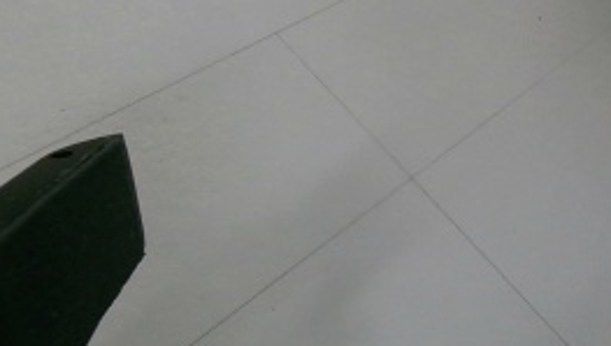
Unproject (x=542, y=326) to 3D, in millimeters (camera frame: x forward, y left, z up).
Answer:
(182, -91, -59)

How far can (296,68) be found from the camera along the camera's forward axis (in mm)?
228

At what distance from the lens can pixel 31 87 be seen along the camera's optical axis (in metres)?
0.209

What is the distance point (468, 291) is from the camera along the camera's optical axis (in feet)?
0.610

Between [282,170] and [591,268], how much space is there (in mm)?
133

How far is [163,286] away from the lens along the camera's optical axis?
6.93 inches

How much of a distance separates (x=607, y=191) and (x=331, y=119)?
129 mm

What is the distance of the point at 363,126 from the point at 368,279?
68 millimetres

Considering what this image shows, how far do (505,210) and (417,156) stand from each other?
43mm

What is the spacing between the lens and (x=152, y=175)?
0.643 feet

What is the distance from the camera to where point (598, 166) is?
221mm

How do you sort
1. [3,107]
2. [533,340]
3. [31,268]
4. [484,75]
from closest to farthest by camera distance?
1. [31,268]
2. [533,340]
3. [3,107]
4. [484,75]

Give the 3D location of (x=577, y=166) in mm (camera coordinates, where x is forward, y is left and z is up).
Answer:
(219, -124, 3)

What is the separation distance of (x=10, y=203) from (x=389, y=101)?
0.177 meters

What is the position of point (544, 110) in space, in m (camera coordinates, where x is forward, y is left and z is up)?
(0.233, -0.115, 0.030)

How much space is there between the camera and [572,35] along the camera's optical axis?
0.849 feet

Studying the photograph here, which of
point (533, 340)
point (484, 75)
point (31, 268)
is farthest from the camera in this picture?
point (484, 75)

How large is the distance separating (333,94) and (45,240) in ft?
0.550

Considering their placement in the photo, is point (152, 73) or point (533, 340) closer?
point (533, 340)

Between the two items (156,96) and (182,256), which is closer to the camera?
(182,256)

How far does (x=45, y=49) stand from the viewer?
0.218 metres

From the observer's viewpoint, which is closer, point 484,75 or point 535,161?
point 535,161

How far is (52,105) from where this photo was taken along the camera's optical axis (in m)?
0.206
